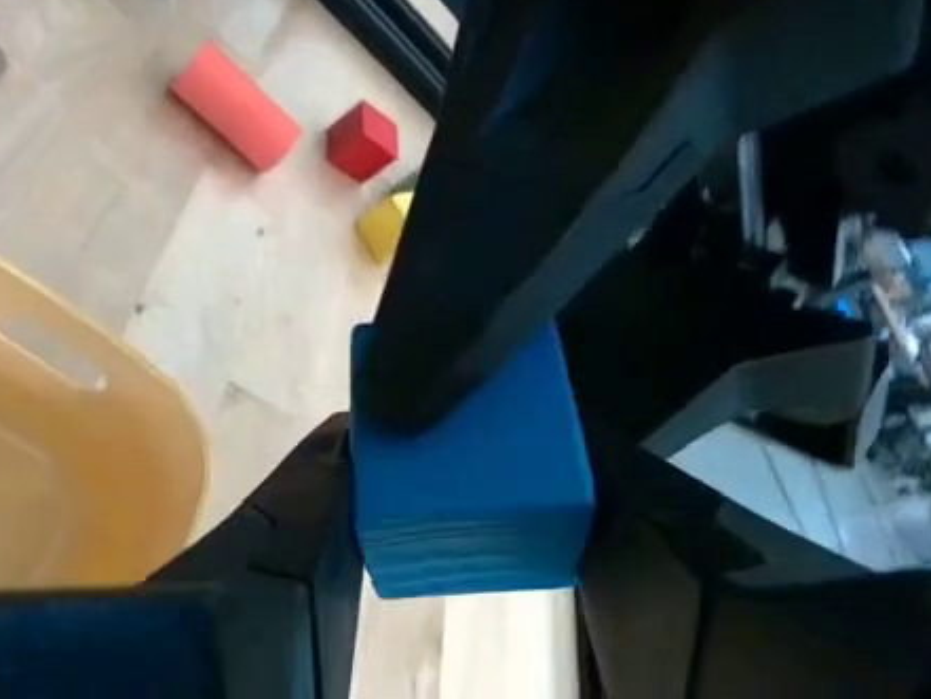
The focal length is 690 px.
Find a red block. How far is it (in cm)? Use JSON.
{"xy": [216, 87], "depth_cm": 31.3}
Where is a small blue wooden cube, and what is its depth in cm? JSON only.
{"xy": [473, 490], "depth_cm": 8.1}
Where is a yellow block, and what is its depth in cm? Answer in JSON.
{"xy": [378, 224], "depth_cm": 38.3}
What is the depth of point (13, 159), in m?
0.247
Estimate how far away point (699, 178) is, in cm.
13.1
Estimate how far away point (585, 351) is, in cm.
13.1
